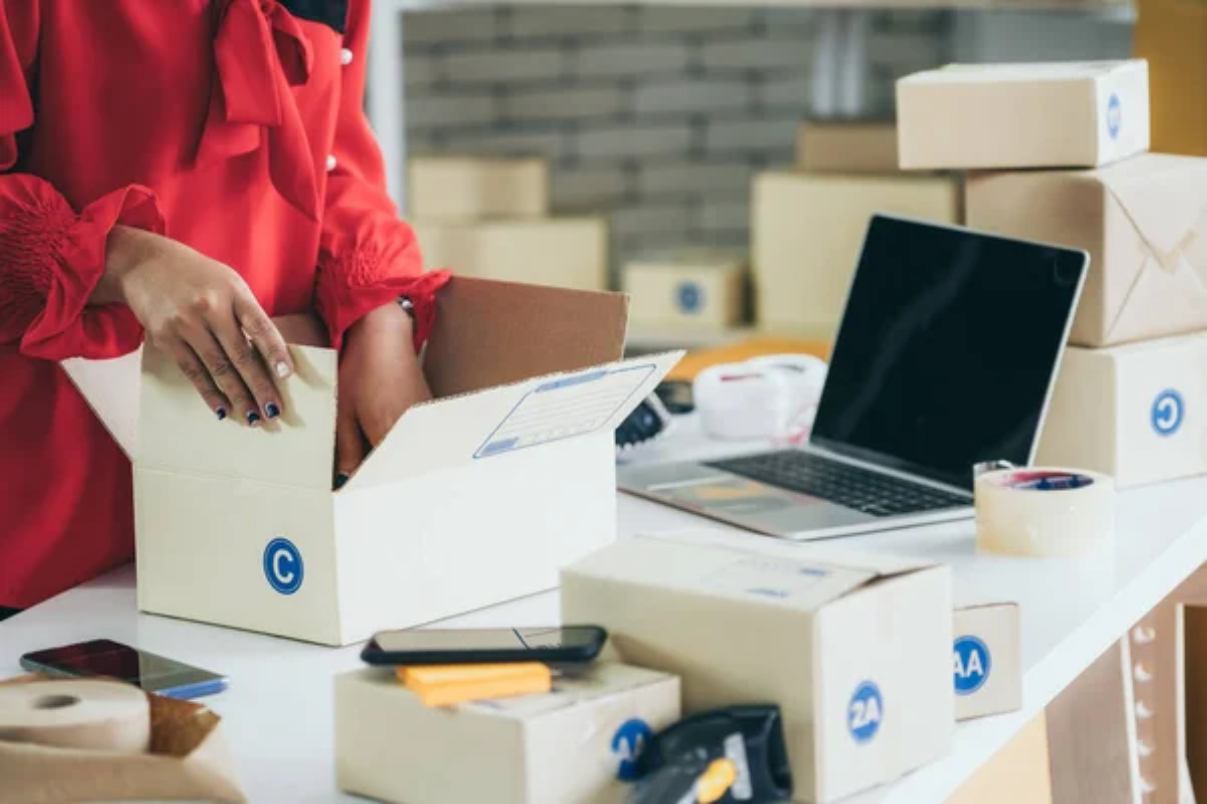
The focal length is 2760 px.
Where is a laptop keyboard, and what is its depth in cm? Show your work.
Pixel: (841, 483)
Edges: (709, 463), (968, 505)
Size in the image = √((968 − 709)² + (505 − 463)²) = 262 px
Real size ≈ 22.3 cm
Depth = focal length × real size / size in the image = 2760 × 22.3 / 262 = 234.9 cm
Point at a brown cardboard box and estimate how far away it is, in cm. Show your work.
Pixel: (1022, 115)
Edges: (898, 121), (1147, 109)
Size in the image = √((1147 − 898)² + (121 − 109)²) = 249 px
Real size ≈ 21.6 cm
Depth = focal length × real size / size in the image = 2760 × 21.6 / 249 = 239.4 cm
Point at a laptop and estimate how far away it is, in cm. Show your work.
Pixel: (904, 388)
Edges: (739, 525), (1081, 252)
Size in the image = √((1081 − 739)² + (525 − 252)²) = 438 px
Real size ≈ 37.4 cm
Depth = focal length × real size / size in the image = 2760 × 37.4 / 438 = 235.7 cm
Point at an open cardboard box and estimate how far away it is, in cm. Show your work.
Pixel: (409, 495)
Edges: (137, 537), (674, 362)
Size in the image = √((674 − 137)² + (537 − 362)²) = 565 px
Real size ≈ 40.6 cm
Depth = focal length × real size / size in the image = 2760 × 40.6 / 565 = 198.3 cm
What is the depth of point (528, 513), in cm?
202.9
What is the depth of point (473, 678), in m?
1.650
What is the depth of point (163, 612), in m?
2.026
